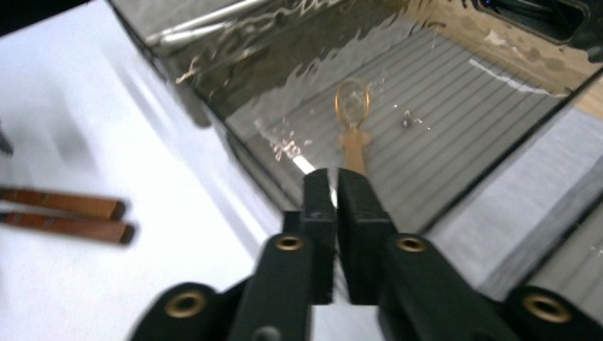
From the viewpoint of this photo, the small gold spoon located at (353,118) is 26 cm away.
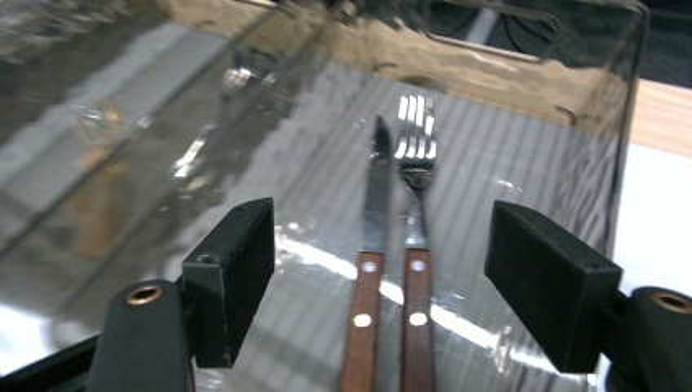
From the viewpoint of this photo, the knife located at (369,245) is 20 cm away.
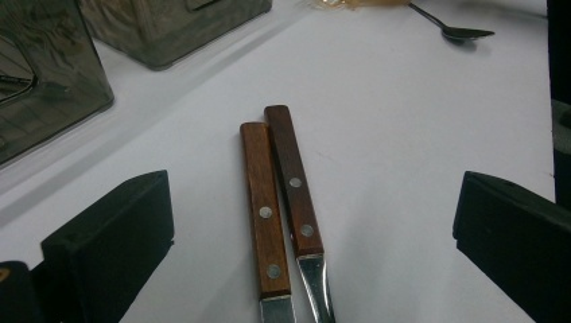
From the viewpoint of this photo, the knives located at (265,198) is 14 cm away.
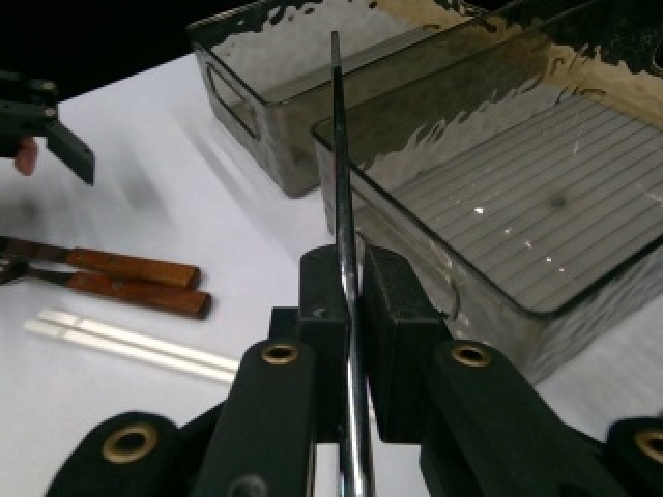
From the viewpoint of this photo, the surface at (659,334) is 23 cm away.
